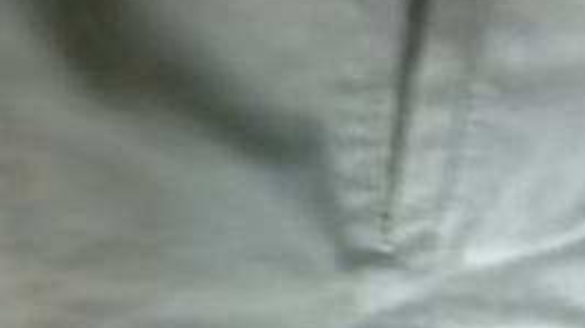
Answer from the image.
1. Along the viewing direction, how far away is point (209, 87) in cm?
14.5
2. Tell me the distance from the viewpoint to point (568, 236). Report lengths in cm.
17.9
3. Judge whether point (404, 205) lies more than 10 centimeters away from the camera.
Yep.
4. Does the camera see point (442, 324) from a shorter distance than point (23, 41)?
Nope.
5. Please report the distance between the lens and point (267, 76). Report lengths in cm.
14.5
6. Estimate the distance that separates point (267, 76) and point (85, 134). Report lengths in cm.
3.8
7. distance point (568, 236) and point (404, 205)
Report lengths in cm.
4.6
